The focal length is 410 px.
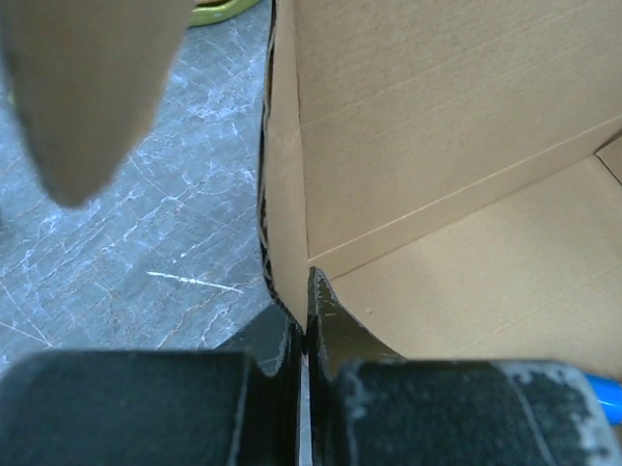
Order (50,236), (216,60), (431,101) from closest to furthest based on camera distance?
1. (431,101)
2. (50,236)
3. (216,60)

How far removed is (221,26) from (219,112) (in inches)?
3.56

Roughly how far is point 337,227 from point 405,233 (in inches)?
2.80

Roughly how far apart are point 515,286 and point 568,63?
0.157 meters

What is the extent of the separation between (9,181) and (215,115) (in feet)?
0.528

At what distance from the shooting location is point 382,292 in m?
0.278

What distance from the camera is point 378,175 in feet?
0.608

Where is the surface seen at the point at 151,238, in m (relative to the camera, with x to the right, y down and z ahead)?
(-0.114, 0.004, 0.291)

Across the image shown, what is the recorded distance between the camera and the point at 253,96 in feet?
1.091

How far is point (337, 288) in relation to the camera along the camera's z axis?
10.91 inches

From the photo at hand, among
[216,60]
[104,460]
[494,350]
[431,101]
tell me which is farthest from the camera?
[216,60]

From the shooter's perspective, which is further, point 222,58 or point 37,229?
point 222,58

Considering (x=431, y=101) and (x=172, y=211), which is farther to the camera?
(x=172, y=211)

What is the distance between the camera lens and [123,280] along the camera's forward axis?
0.920 feet

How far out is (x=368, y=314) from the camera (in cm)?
27.2

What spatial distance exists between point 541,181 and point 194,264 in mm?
262

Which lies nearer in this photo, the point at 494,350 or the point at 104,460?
the point at 104,460

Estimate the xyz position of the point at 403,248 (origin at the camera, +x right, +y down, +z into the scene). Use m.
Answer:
(0.065, 0.011, 0.286)

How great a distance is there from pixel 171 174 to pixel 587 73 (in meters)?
0.265

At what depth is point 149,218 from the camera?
29.5 cm

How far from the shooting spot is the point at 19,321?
27.0cm

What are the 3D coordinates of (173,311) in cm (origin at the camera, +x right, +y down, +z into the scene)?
(-9.2, 5.3, 27.5)

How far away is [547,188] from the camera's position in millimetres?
301
